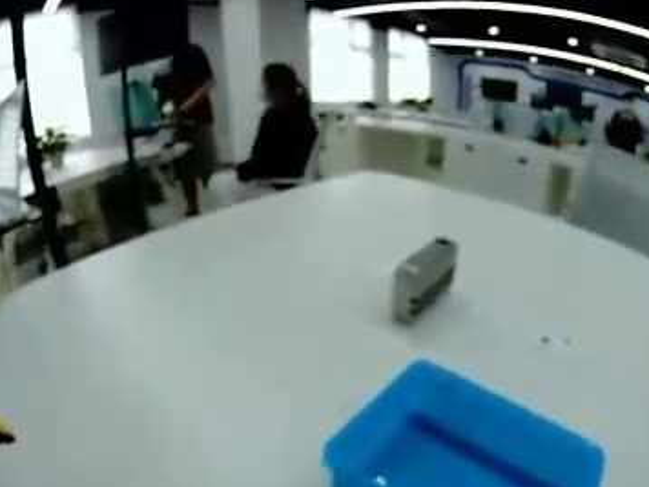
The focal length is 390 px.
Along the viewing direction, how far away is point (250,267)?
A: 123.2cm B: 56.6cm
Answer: B
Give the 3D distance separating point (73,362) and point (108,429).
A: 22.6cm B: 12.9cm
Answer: B
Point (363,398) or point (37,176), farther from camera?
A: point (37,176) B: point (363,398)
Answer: A
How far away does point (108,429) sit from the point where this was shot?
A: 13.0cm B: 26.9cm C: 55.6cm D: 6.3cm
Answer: B
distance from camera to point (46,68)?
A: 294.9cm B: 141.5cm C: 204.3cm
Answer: A
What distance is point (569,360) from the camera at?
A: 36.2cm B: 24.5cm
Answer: A
